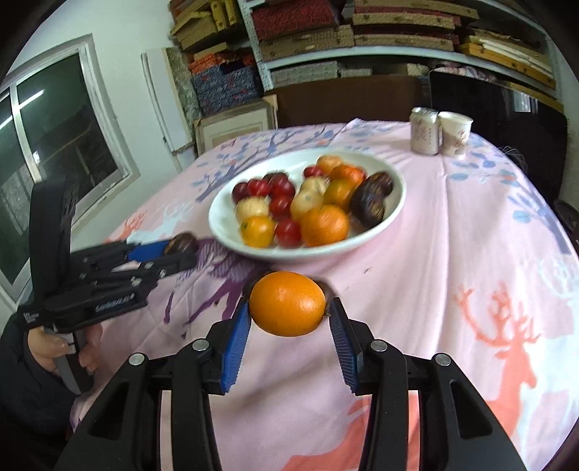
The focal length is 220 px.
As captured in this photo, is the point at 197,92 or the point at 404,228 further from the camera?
the point at 197,92

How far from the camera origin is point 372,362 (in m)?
0.070

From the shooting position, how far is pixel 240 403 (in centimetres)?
13.1

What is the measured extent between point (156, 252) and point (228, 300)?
91 mm

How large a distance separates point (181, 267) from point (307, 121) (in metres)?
1.217

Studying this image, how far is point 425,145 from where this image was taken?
1.138 ft

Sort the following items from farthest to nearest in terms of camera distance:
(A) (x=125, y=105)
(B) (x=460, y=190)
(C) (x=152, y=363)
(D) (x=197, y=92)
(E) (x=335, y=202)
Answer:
(D) (x=197, y=92)
(A) (x=125, y=105)
(B) (x=460, y=190)
(E) (x=335, y=202)
(C) (x=152, y=363)

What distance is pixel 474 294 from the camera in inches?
5.58

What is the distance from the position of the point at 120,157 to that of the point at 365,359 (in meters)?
1.580

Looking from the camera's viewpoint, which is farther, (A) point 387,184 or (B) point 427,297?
(A) point 387,184

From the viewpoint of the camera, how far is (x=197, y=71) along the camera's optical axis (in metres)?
1.150

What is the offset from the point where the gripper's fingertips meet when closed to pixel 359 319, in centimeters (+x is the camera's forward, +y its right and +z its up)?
(3.7, 5.4, -2.2)

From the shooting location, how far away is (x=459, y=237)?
19.2 cm

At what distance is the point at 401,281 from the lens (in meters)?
0.181

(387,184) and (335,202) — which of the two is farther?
(387,184)

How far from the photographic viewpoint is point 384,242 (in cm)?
22.2

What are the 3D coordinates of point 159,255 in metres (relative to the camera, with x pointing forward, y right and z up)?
(0.203, -0.137, -0.009)

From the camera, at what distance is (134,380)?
0.049 metres

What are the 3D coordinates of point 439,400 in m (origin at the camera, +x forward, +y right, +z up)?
(0.045, 0.046, -0.047)

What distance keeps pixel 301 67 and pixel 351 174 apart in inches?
46.01

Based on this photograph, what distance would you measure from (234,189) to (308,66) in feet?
3.797

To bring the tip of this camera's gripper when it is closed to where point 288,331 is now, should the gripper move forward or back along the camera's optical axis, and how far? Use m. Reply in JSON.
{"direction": "back", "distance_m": 0.024}

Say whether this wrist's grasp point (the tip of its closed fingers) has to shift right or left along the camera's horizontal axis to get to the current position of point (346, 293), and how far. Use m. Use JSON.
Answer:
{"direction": "right", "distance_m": 0.047}

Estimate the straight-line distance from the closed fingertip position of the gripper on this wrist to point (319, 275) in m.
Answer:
0.088

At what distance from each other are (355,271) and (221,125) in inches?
56.85

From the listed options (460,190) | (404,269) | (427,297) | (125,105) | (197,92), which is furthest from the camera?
(197,92)

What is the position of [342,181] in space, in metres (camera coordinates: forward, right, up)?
(0.228, 0.055, 0.070)
